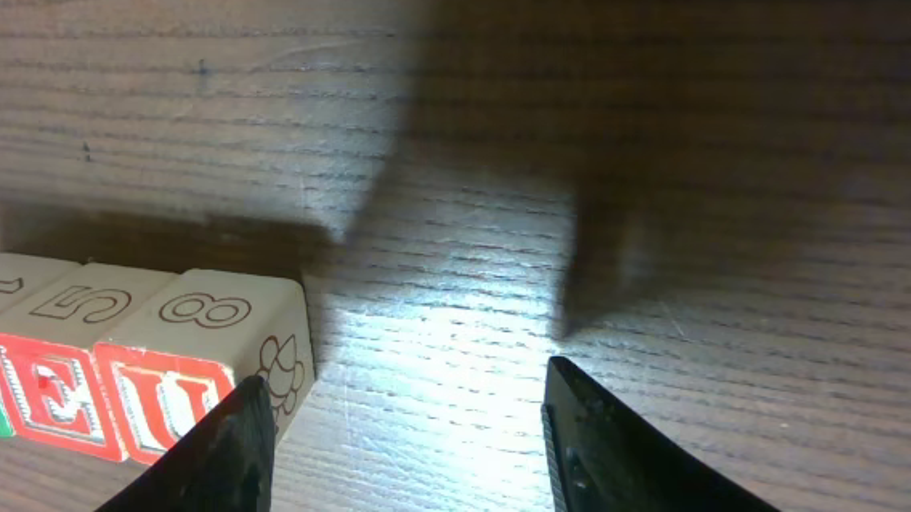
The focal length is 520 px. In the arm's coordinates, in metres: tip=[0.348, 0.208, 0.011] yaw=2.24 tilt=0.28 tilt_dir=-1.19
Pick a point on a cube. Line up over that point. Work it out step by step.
Cube: at (36, 341)
Going straight down, the gripper lands at: (418, 348)
Error right in the picture ≈ -0.071 m
Error up in the picture ≈ 0.007 m
Picture right, in the arm's axes = (cos(yaw), sin(yaw)) = (cos(2.24), sin(2.24)) = (-0.620, 0.784)
Picture up, in the arm's axes = (-sin(yaw), cos(yaw)) = (-0.784, -0.620)
Move = error right × picture right + error up × picture up = -0.071 × (-0.620, 0.784) + 0.007 × (-0.784, -0.620) = (0.039, -0.060) m
Goal = tip + move = (0.348, 0.208) + (0.039, -0.060) = (0.387, 0.148) m
Length of the move = √(0.039² + (-0.060)²) = 0.072 m
Lined up before the move (within 0.02 m)? 0.072 ≥ 0.02, so no
